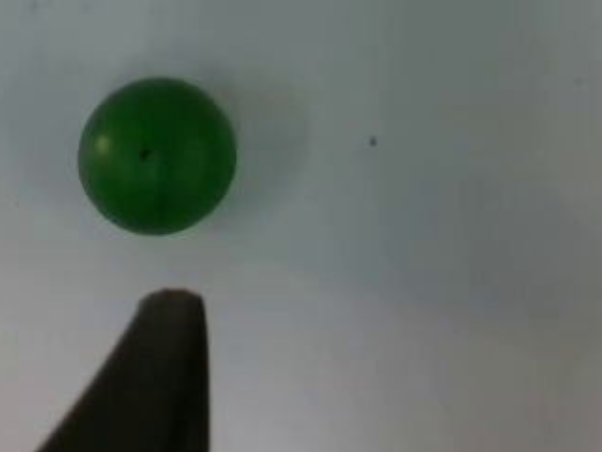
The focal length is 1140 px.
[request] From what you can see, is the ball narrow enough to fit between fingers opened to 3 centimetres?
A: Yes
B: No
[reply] B
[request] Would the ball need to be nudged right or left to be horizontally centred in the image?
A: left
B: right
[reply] B
